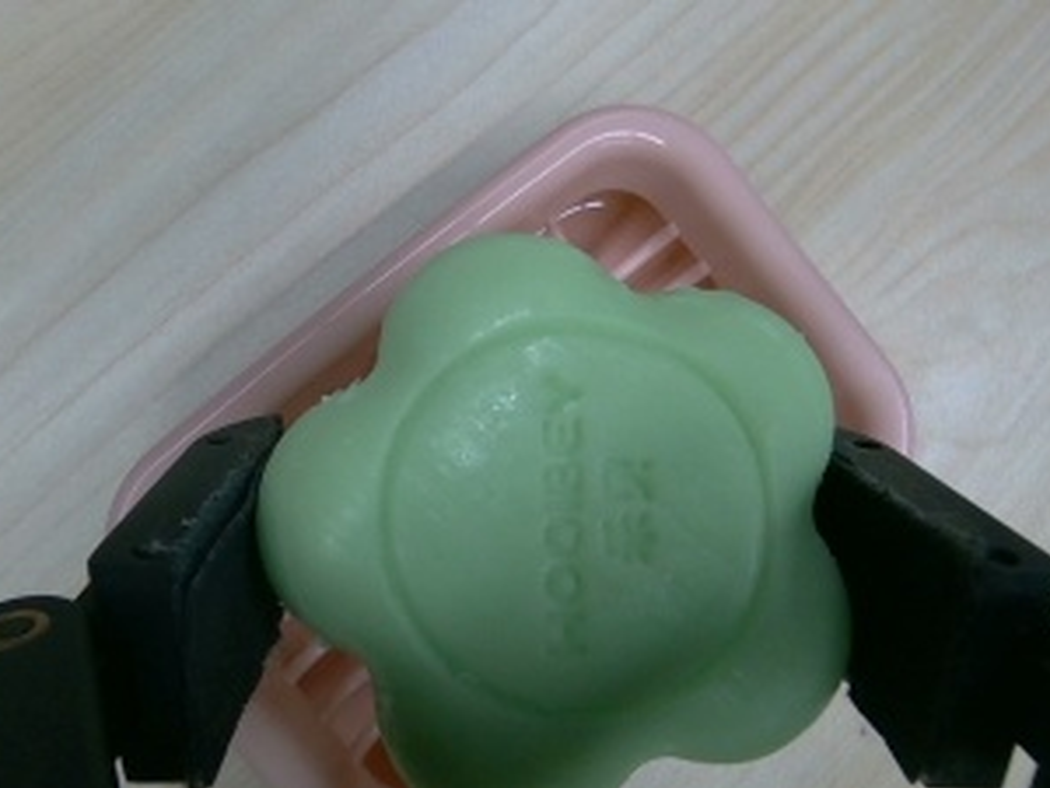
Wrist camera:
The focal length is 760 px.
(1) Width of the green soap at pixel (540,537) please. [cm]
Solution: 6.0
